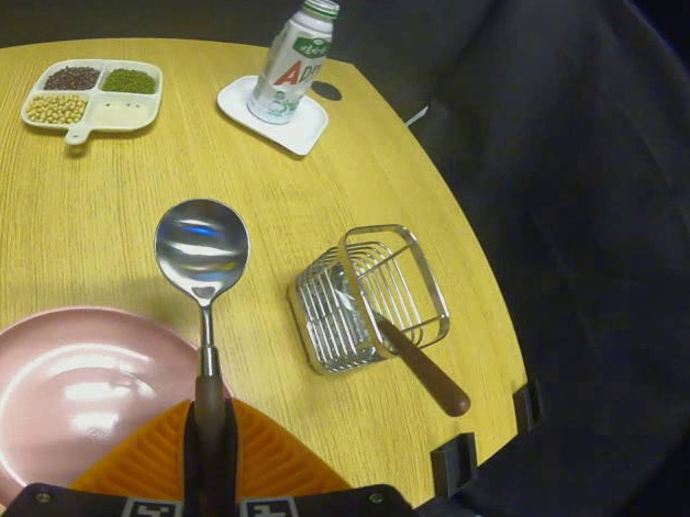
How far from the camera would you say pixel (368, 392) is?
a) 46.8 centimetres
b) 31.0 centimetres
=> b) 31.0 centimetres
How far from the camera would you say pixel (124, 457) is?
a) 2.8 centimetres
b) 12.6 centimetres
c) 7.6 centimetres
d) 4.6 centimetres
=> c) 7.6 centimetres
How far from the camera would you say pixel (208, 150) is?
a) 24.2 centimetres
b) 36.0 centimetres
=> b) 36.0 centimetres
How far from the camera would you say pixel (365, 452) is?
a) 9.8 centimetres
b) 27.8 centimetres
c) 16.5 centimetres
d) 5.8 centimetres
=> b) 27.8 centimetres
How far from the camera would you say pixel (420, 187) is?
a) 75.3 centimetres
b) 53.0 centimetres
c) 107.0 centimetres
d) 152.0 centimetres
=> b) 53.0 centimetres
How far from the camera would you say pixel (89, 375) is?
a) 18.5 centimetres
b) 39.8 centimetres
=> a) 18.5 centimetres
